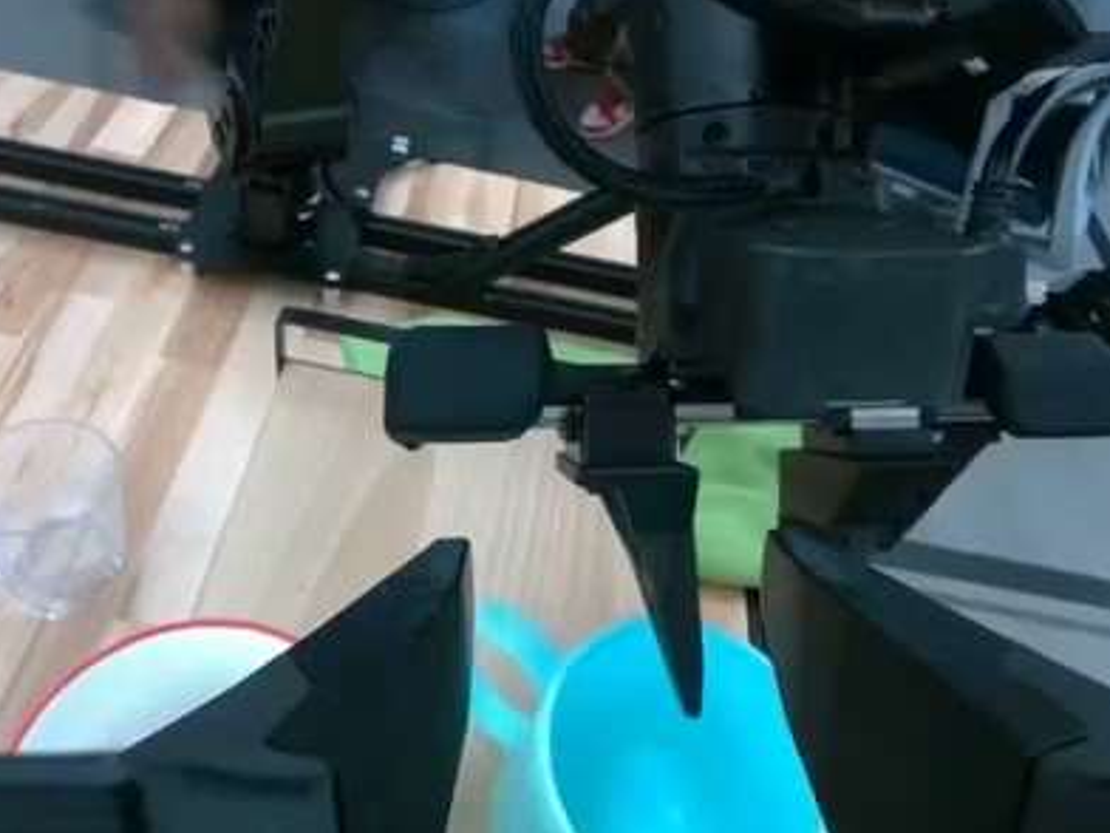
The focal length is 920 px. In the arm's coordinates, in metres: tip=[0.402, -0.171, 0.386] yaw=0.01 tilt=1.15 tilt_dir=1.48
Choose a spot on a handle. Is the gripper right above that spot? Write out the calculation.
Handle: at (511, 633)
Spot straight below the gripper: below the image
Error right in the image ≈ 0.035 m
Error up in the image ≈ 0.136 m
Image right, in the arm's axes = (cos(yaw), sin(yaw)) = (cos(0.01), sin(0.01)) = (1.000, 0.010)
Image up, in the arm's axes = (-sin(yaw), cos(yaw)) = (-0.010, 1.000)
Move = error right * image right + error up * image up = 0.035 * (1.000, 0.010) + 0.136 * (-0.010, 1.000) = (0.034, 0.136) m
New position = tip + move = (0.402, -0.171) + (0.034, 0.136) = (0.436, -0.035) m
Length of the move = sqrt(0.034^2 + 0.136^2) = 0.140 m
Lined up (within 0.02 m)? 0.140 >= 0.02, so no
